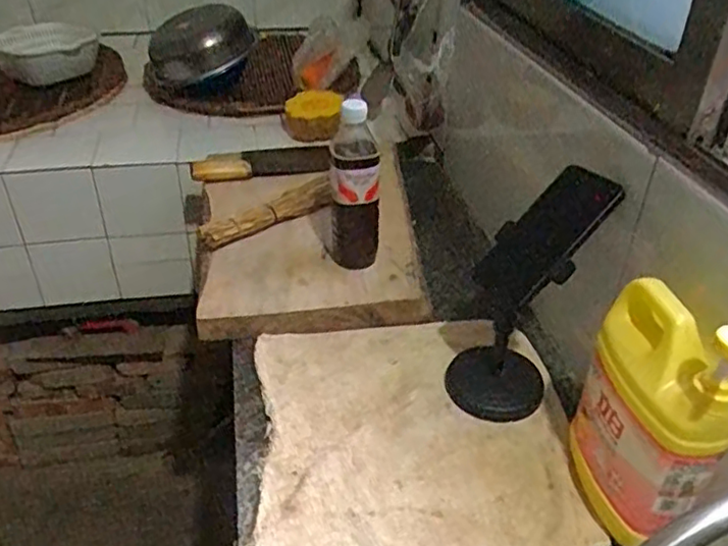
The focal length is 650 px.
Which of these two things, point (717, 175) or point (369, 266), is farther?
point (369, 266)

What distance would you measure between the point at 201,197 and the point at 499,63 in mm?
622

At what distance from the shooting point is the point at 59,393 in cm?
153.9

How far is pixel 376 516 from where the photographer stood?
2.046ft

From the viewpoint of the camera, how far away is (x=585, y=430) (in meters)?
0.63

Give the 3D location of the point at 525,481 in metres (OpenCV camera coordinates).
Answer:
(0.165, 0.213, 0.664)

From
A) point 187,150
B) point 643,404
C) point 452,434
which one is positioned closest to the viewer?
point 643,404

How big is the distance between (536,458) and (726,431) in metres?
0.22

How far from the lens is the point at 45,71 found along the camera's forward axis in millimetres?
1444

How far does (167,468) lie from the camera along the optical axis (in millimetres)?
1656

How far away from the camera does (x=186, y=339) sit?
150.4 centimetres

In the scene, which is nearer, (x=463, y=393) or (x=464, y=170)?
(x=463, y=393)

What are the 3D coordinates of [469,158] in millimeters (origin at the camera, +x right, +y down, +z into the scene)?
(222, -241, 1366)

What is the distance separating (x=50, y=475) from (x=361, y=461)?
131.2 centimetres

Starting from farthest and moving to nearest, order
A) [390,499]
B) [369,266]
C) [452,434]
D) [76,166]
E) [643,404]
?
1. [76,166]
2. [369,266]
3. [452,434]
4. [390,499]
5. [643,404]

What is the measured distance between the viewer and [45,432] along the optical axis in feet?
5.25

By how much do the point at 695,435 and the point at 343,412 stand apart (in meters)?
0.36

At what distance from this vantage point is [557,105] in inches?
50.31

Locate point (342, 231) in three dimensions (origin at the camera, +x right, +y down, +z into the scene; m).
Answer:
(-0.030, -0.057, 0.891)

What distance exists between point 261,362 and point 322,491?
0.665 feet

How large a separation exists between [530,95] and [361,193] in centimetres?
59.6

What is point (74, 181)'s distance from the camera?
1.21 meters

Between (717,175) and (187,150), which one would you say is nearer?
(717,175)
